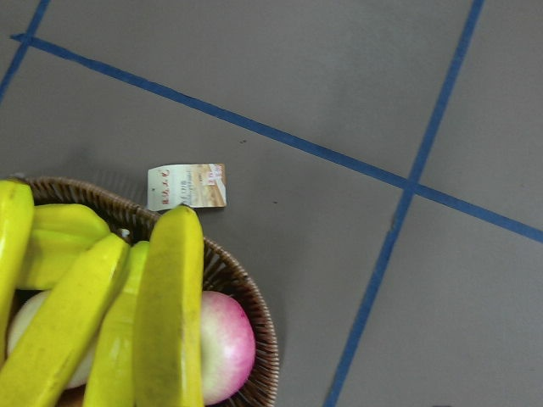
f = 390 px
### Estimate the distance from the camera to pixel (456, 217).
It's about 35.4 centimetres away.

### How far is pixel (59, 129) from me, looking through this camera?
It's 38.0 centimetres away.

### How far does the camera sit from pixel (173, 203)?
Somewhere near 35.4 centimetres.

### how far away is pixel (431, 155) from the camera in this shot
Around 36.1 centimetres.

### Next, the distance between pixel (431, 155) and pixel (333, 196).
Just about 9.7 centimetres.

